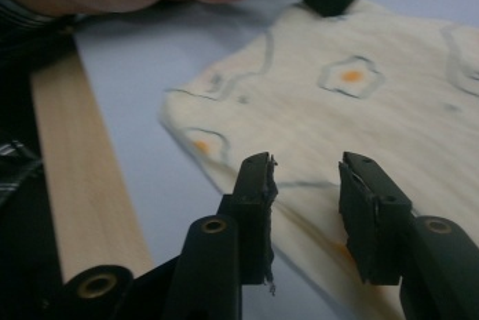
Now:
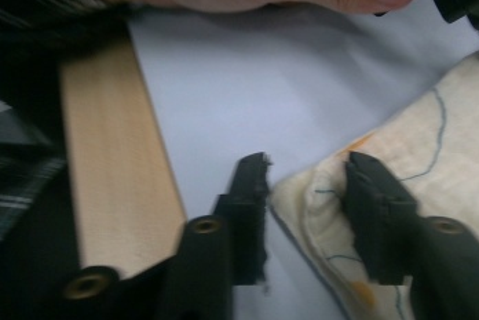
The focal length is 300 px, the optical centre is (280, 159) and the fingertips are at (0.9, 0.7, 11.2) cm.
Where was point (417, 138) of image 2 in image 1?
[252, 59]
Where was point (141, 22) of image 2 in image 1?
[82, 31]
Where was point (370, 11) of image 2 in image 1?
out of view
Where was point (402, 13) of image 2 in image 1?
out of view
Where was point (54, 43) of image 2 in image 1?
[19, 51]
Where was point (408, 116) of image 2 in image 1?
[249, 48]
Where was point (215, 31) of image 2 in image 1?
[135, 28]
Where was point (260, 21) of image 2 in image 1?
[164, 16]
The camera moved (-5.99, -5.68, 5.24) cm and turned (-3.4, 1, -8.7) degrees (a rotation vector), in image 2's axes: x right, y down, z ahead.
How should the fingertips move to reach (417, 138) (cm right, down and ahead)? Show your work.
In image 1: (252, 59)
Lens distortion: small
With the camera's turn undone = (252, 59) rotated by (3.4, -1, 8.7) degrees = (263, 35)
Shift in x = 263 − 417 = -154 px
Pixels from centre = 263 − 280 = -17 px
Depth = (focal length × move right − pixels from centre × move ahead) / shift = (300 × (-5.99) − (-17) × 5.24) / (-154) = (-1797 − (-89.08)) / (-154) = -1707.92 / (-154) = 11.1 cm
Right of the camera = (x − centre x) × depth / focal length = (417 − 280) × 11.1 / 300 = 5.1 cm
Down from the camera = (y − centre y) × depth / focal length = (138 − 159) × 11.1 / 300 = -0.8 cm
Offset = (right, down, depth) − fingertips = (5.1, -0.8, 11.1) − (0.9, 0.7, 11.2) = (4.2, -1.5, -0.1) cm
If I closed now, would that point be between the fingertips? maybe
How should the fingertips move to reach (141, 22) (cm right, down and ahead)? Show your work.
In image 1: (82, 31)
Lens distortion: small
With the camera's turn undone = (82, 31) rotated by (3.4, -1, 8.7) degrees = (92, -23)
Shift in x = 92 − 141 = -49 px
Pixels from centre = 92 − 280 = -188 px
Depth = (focal length × move right − pixels from centre × move ahead) / shift = (300 × (-5.99) − (-188) × 5.24) / (-49) = (-1797 − (-985.12)) / (-49) = -811.88 / (-49) = 16.6 cm
Right of the camera = (x − centre x) × depth / focal length = (141 − 280) × 16.6 / 300 = -7.7 cm
Down from the camera = (y − centre y) × depth / focal length = (22 − 159) × 16.6 / 300 = -7.6 cm
Offset = (right, down, depth) − fingertips = (-7.7, -7.6, 16.6) − (0.9, 0.7, 11.2) = (-8.6, -8.3, 5.4) cm
If I closed now, would that point be between the fingertips? no
